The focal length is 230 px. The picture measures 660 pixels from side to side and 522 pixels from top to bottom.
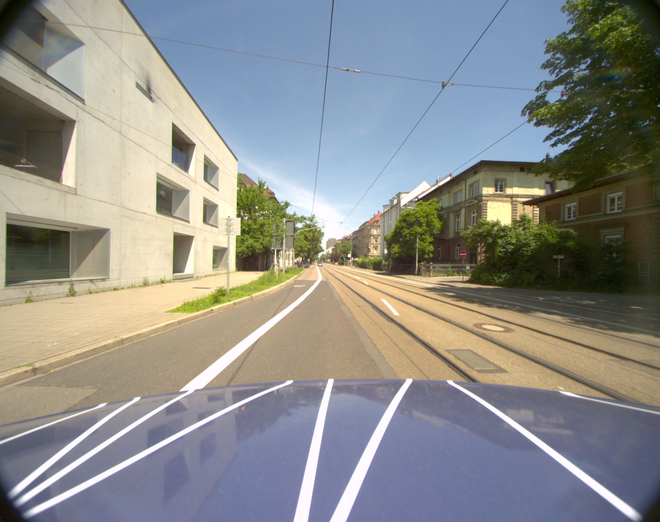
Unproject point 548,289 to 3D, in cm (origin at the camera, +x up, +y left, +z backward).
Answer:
(-160, -1352, -1440)

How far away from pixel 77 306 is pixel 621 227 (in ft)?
93.0

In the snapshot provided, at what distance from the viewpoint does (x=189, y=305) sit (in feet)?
26.6

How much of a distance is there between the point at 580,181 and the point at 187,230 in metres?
21.4

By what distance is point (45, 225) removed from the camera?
764cm

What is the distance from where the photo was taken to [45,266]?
8.02 meters

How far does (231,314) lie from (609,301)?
16.5 metres

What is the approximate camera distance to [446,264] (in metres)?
29.1

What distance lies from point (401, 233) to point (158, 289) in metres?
26.9

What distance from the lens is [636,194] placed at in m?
14.3

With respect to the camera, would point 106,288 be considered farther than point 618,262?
No

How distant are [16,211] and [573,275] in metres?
25.3

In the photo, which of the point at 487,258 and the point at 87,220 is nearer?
the point at 87,220

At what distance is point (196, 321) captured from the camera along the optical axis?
6.61 meters

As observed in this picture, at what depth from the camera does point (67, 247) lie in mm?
8800

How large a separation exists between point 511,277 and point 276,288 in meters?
15.9

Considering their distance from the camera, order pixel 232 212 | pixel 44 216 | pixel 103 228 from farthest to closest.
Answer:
pixel 232 212 > pixel 103 228 > pixel 44 216

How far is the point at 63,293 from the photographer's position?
26.8 ft

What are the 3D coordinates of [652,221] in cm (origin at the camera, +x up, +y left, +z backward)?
(243, -1884, -1359)

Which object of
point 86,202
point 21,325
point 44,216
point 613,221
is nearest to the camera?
point 21,325

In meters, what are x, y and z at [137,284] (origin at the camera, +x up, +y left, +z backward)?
(-1.01, 9.58, -11.44)

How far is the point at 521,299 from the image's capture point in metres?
10.9

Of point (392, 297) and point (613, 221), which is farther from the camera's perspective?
point (613, 221)
